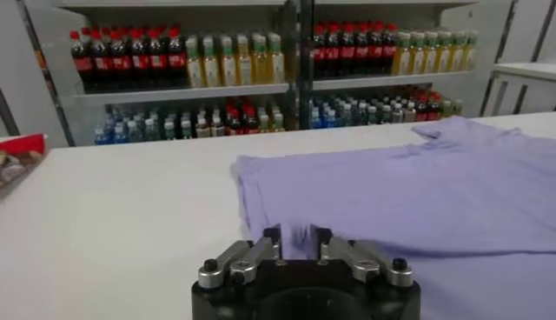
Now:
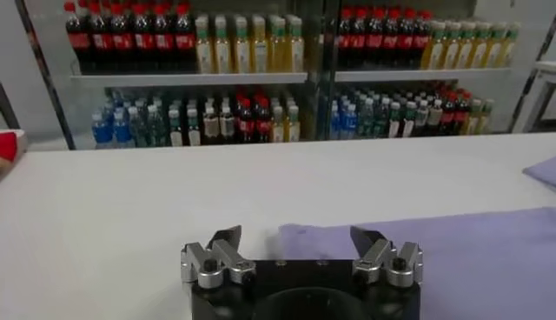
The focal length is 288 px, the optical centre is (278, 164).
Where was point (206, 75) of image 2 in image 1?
[197, 89]
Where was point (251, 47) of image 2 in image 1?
[236, 62]
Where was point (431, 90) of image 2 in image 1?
[406, 94]
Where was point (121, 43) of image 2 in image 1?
[120, 65]
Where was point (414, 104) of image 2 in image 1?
[389, 107]
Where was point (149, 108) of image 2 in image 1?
[146, 121]
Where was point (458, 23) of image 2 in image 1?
[422, 33]
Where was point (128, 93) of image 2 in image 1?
[126, 110]
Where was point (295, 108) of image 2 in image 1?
[280, 115]
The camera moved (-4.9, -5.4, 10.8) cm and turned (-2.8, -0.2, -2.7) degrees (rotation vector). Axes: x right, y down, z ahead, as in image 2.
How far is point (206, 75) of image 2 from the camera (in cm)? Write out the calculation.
In image 1: (197, 89)
Lens distortion: small
Corrected for the turn = (197, 89) rotated by (2.8, 0.2, 2.7) degrees = (201, 70)
Disparity in x = 201 - 206 = -5 px, too small to triangulate
Estimated depth ≈ 109.6 cm
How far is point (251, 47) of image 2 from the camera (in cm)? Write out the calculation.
In image 1: (236, 62)
Lens distortion: small
Corrected for the turn = (236, 62) rotated by (2.8, 0.2, 2.7) degrees = (242, 44)
Disparity in x = 242 - 251 = -9 px, too small to triangulate
Estimated depth ≈ 111.5 cm
